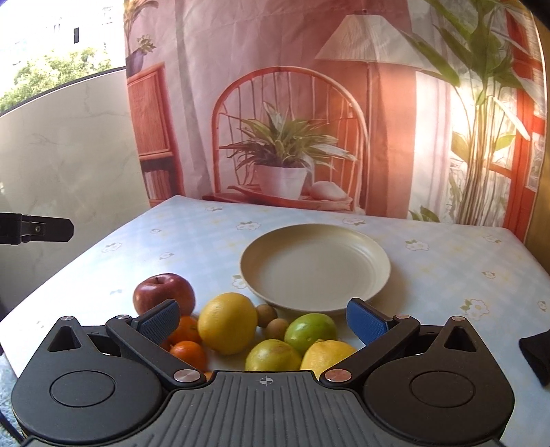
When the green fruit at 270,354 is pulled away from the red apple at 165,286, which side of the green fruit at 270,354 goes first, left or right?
Right
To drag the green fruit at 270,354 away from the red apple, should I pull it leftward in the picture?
No
